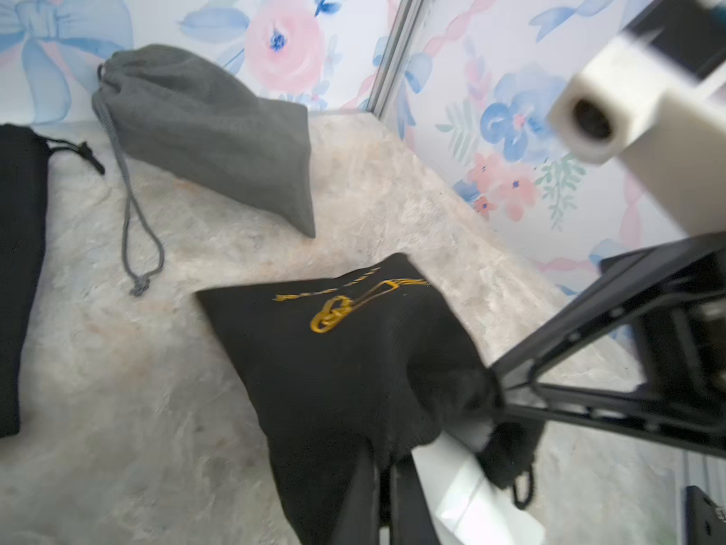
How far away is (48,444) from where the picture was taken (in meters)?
0.19

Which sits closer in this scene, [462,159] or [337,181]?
[337,181]

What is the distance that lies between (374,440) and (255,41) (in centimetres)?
51.4

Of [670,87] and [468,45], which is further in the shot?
[468,45]

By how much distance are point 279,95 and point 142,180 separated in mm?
278

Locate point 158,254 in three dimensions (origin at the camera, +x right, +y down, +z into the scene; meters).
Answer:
(-0.182, -0.015, 0.287)

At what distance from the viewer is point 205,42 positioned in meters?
0.40

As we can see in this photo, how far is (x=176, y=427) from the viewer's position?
21.6cm

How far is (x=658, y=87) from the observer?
0.318 feet

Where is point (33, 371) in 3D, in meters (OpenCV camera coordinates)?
(-0.210, 0.059, 0.210)

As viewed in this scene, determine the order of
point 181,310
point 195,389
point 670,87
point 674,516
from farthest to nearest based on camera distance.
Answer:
point 674,516 > point 181,310 > point 195,389 > point 670,87

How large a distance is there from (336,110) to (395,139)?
0.409ft

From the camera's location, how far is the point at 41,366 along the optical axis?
212 mm

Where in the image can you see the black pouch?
(332, 359)

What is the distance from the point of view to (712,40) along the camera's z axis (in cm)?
9.5

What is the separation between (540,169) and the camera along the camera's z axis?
1.682ft

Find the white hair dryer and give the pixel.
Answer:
(468,494)

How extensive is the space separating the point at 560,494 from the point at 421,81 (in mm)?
649

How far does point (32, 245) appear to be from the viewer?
243 millimetres
